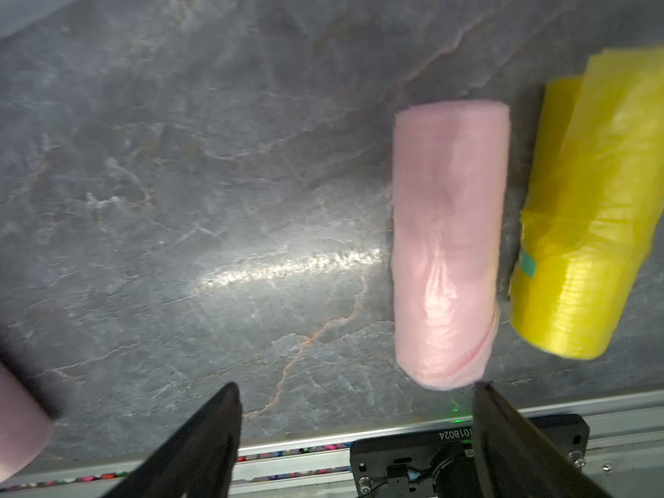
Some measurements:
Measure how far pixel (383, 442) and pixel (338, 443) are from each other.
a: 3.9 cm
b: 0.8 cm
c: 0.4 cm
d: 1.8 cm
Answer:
a
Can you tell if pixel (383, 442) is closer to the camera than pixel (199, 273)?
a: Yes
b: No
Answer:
b
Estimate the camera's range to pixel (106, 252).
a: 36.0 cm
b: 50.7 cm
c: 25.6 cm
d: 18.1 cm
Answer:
d
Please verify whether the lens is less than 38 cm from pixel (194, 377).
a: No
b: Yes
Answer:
b
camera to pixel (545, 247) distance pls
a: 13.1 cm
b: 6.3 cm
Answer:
a
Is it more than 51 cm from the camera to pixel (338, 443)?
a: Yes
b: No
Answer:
b
